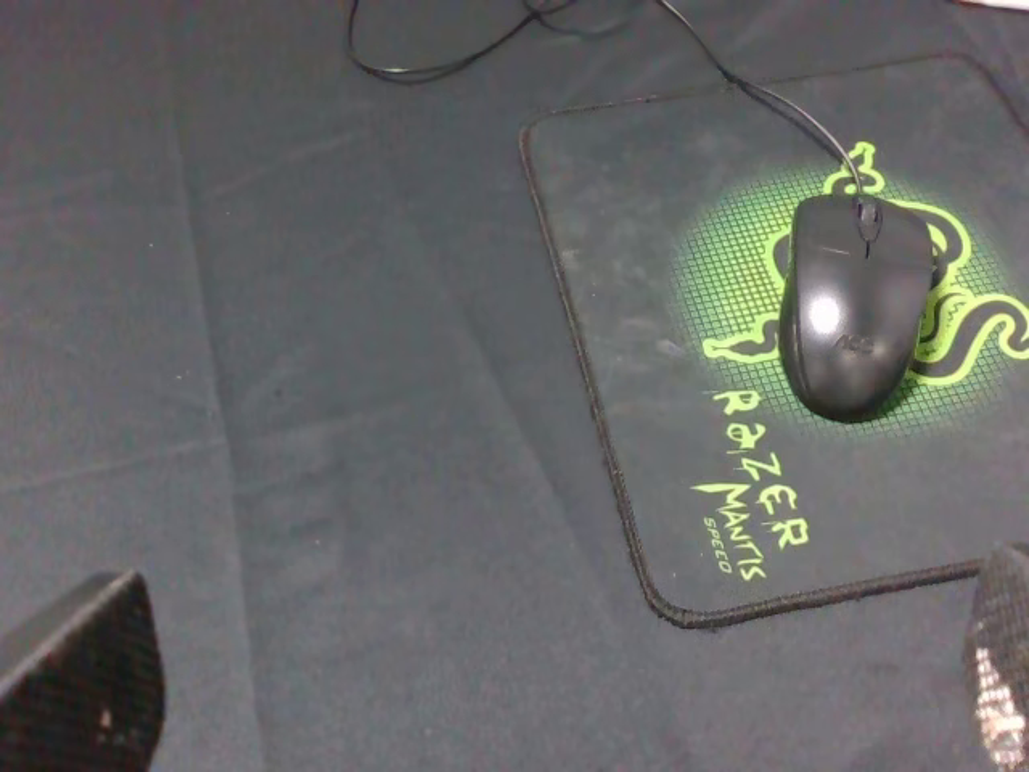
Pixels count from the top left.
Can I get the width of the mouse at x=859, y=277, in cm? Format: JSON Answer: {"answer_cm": 5.3}
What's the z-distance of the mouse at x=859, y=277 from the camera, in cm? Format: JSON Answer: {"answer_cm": 39.2}
